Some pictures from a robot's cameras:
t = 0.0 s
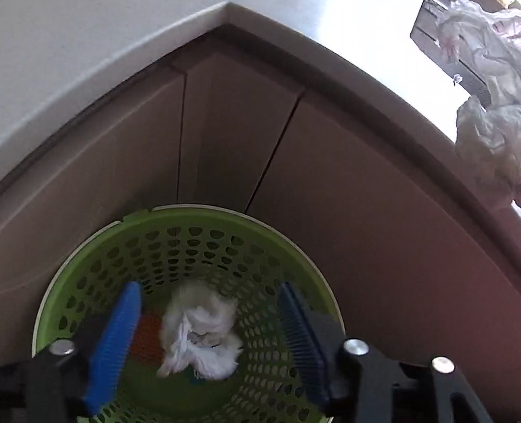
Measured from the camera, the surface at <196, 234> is 0.30 meters away.
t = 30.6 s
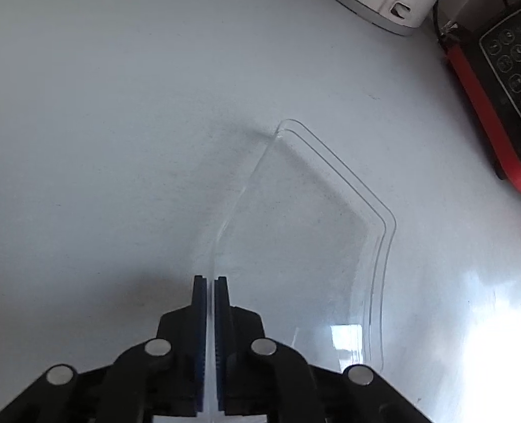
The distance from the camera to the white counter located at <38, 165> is 0.13 meters.
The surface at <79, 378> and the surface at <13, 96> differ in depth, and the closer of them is the surface at <79, 378>.
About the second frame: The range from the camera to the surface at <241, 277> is 0.14 meters.
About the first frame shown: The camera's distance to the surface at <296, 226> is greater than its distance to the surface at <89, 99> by 0.22 meters.
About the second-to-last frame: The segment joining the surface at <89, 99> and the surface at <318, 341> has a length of 0.14 meters.
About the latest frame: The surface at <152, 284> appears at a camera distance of 0.13 meters.
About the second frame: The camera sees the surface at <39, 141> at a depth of 0.13 meters.
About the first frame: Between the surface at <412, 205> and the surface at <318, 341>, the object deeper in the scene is the surface at <412, 205>.
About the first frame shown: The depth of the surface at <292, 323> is 0.10 meters.
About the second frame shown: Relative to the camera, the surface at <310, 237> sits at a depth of 0.16 meters.
